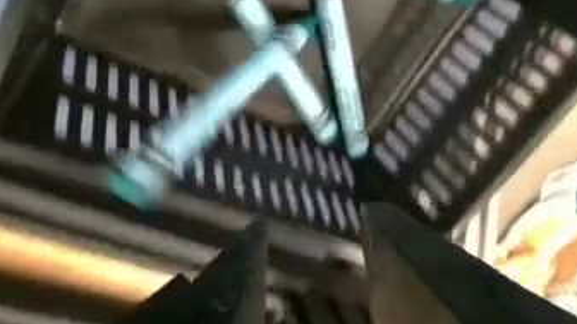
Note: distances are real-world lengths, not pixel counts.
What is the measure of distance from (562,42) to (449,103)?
4.2 centimetres

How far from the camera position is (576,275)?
1.61m

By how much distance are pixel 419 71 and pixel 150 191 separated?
0.12 meters

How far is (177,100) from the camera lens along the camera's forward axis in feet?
0.59

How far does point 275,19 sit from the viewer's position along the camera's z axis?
18.6 centimetres

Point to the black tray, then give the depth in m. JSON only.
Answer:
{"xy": [504, 24], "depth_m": 0.194}

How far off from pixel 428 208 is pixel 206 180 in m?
0.08

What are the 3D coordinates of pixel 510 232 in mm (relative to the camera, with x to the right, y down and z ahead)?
(639, 201, 1665)

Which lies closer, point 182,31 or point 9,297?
point 182,31

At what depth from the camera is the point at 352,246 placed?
0.19 metres

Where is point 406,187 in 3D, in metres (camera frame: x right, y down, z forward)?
(0.043, 0.009, 0.210)

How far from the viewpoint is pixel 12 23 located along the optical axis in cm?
10.8

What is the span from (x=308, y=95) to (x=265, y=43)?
0.091ft

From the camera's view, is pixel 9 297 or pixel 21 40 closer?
pixel 21 40

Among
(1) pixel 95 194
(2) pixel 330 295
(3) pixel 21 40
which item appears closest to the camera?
(3) pixel 21 40

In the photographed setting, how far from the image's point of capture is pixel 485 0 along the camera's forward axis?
20.0cm

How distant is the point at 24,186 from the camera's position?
147mm

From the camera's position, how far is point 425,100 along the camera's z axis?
8.33 inches
